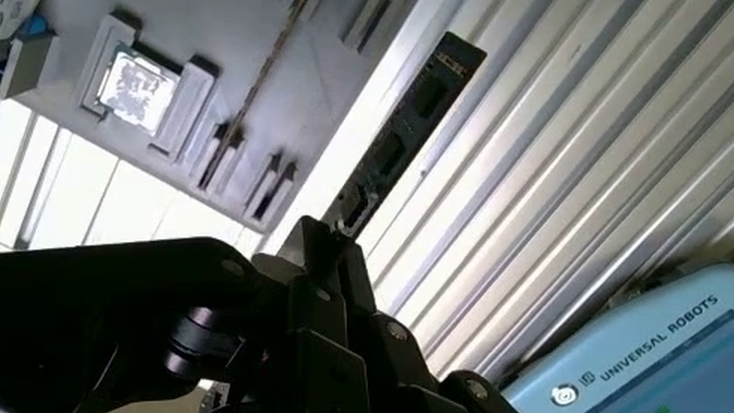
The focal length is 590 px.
What is the true length of the ram, not its size in pixels (m)?
0.052 m
please estimate depth for the ram
Give it in m.
0.148 m
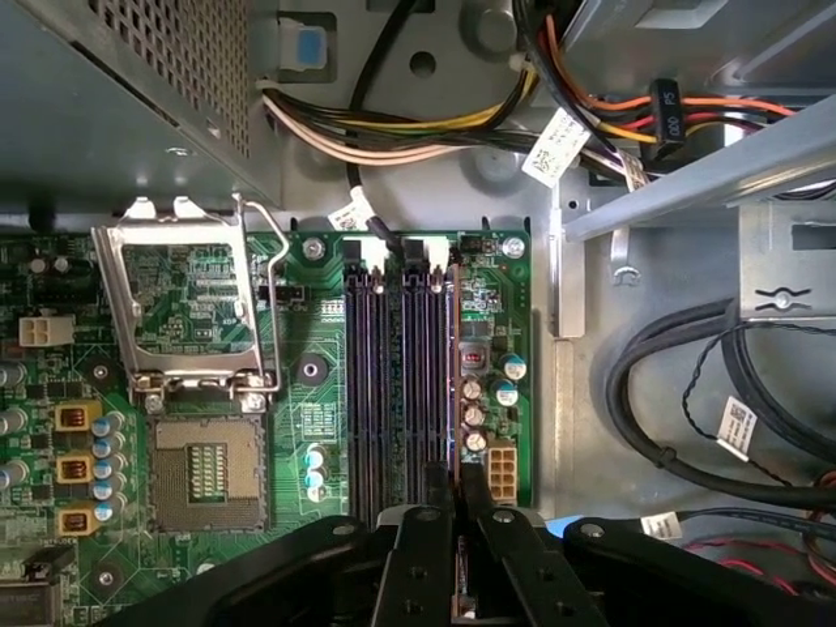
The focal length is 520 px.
please estimate depth for the empty CPU socket
Give it in m.
0.186 m
